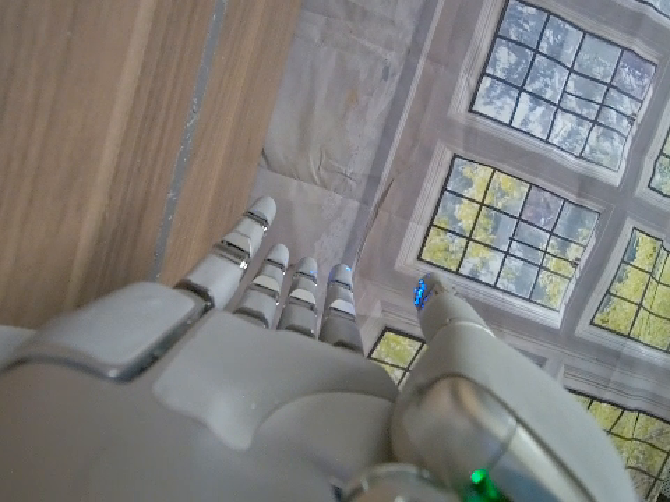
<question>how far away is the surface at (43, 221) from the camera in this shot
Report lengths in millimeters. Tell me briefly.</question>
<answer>The z-distance from the camera to the surface at (43, 221) is 127 mm.</answer>
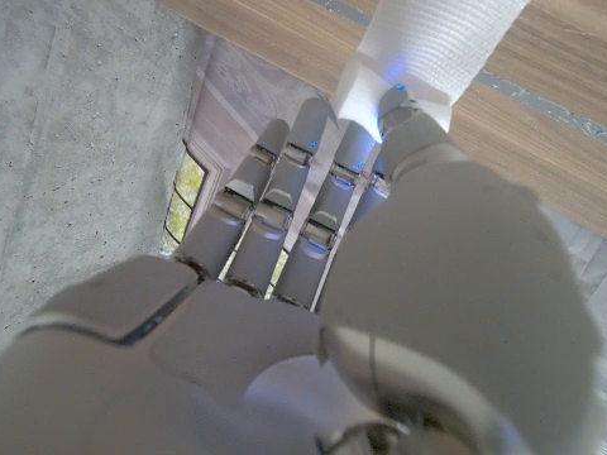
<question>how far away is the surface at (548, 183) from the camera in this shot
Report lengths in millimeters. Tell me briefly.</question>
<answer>The z-distance from the camera to the surface at (548, 183) is 350 mm.</answer>
